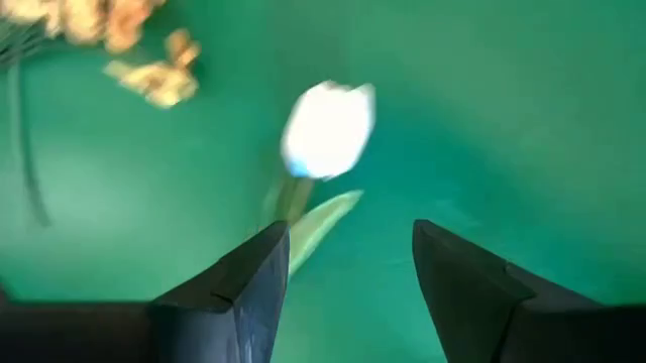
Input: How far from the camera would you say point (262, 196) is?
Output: 8.2 in.
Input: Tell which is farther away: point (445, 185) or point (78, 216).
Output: Point (78, 216).
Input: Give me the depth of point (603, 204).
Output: 6.0 in.
